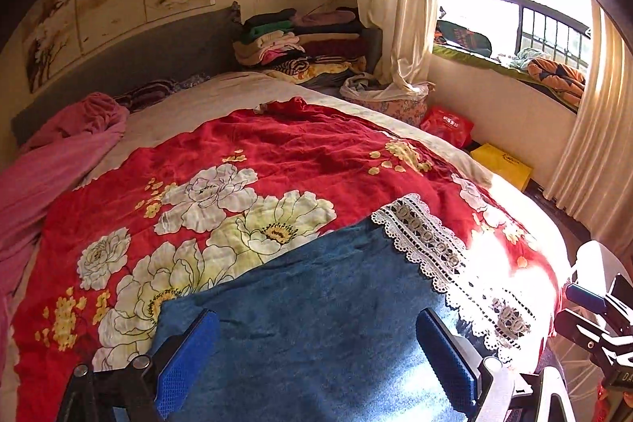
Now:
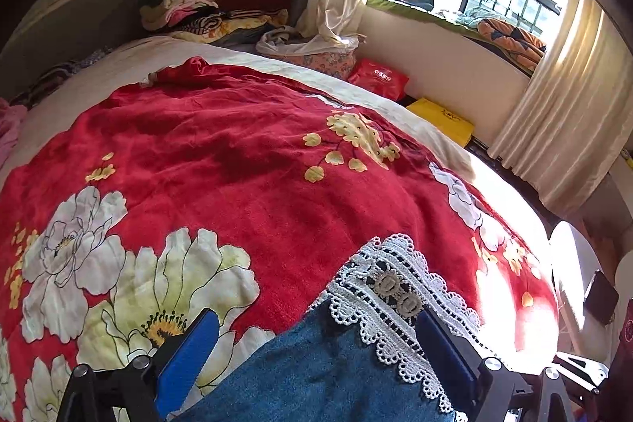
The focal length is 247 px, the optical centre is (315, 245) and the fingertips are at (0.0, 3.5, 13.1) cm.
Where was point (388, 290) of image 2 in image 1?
[403, 215]
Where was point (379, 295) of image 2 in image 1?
[398, 218]
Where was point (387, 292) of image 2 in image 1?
[403, 216]
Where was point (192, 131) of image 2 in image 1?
[301, 144]
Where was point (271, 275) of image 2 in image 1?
[344, 211]
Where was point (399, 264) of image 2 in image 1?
[409, 203]
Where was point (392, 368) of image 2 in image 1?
[402, 253]
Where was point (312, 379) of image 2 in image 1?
[357, 246]
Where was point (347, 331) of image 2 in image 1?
[378, 227]
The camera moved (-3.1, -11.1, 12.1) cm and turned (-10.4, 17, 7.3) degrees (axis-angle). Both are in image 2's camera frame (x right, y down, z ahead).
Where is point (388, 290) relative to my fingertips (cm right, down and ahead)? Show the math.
Same point in image 1: (403, 215)
Lens distortion: small
Corrected for the turn = (403, 215) rotated by (10.4, -17, -7.3) degrees = (321, 164)
Shift in y = 164 - 290 = -126 px
Pixels from centre = 164 - 245 = -81 px
Depth = (focal length × move down - pixels from centre × move ahead) / shift = (247 × (-11.1) - (-81) × 12.1) / (-126) = (-2741.7 - (-980.1)) / (-126) = -1761.6 / (-126) = 14.0 cm
Right of the camera ≈ 4.3 cm
Down from the camera ≈ 2.7 cm
Offset = (right, down, depth) - fingertips = (4.3, 2.7, 14.0) - (0.0, 3.5, 13.1) = (4.3, -0.8, 0.9) cm
If I closed now, would that point be between the fingertips? maybe
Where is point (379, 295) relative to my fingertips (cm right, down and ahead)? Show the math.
Same point in image 1: (398, 218)
Lens distortion: small
Corrected for the turn = (398, 218) rotated by (10.4, -17, -7.3) degrees = (317, 168)
Shift in y = 168 - 295 = -127 px
Pixels from centre = 168 - 245 = -77 px
Depth = (focal length × move down - pixels from centre × move ahead) / shift = (247 × (-11.1) - (-77) × 12.1) / (-127) = (-2741.7 - (-931.7)) / (-127) = -1810 / (-127) = 14.3 cm
Right of the camera ≈ 3.9 cm
Down from the camera ≈ 3.0 cm
Offset = (right, down, depth) - fingertips = (3.9, 3.0, 14.3) - (0.0, 3.5, 13.1) = (3.9, -0.5, 1.2) cm
If I closed now, would that point be between the fingertips? maybe
